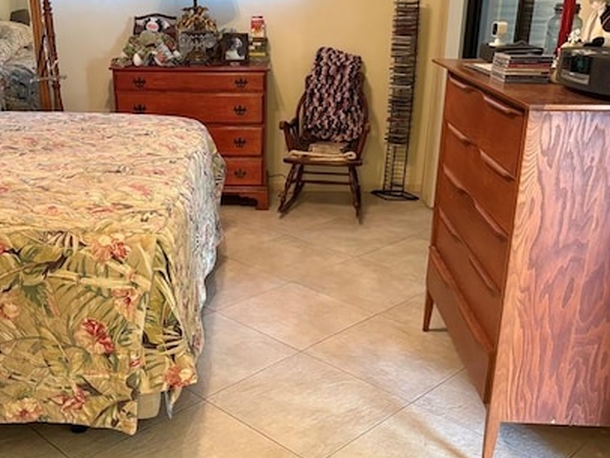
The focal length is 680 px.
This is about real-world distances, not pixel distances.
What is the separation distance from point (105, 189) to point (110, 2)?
8.64 ft

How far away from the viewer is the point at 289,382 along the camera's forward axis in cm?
234

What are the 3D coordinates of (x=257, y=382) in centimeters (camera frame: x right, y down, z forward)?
(-16, 52, 233)

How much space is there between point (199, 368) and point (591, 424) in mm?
1243

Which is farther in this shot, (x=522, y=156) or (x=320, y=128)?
(x=320, y=128)

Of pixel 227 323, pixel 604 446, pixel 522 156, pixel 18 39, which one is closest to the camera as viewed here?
pixel 522 156

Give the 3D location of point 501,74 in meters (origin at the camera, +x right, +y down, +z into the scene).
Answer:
(0.53, -0.42, 1.95)

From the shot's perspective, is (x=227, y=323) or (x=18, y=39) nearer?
(x=227, y=323)

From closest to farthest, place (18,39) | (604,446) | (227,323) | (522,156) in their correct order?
(522,156) → (604,446) → (227,323) → (18,39)

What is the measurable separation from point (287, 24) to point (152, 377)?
10.0ft

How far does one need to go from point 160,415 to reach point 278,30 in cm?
287

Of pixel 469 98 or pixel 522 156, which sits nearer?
pixel 522 156

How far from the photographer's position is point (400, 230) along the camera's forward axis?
3911 mm

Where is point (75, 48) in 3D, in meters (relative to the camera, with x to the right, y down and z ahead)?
(-1.47, -1.15, 4.30)

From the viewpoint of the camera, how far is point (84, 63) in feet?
14.2

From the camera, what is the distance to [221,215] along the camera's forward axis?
13.3 ft

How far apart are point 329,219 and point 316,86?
32.9 inches

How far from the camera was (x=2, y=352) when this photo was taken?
1.70 metres

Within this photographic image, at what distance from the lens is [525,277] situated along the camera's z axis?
1.76 meters

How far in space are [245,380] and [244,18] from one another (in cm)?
268

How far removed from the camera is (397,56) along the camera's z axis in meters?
4.25

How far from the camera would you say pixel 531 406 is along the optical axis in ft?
6.20

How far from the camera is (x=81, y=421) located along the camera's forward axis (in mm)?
1756
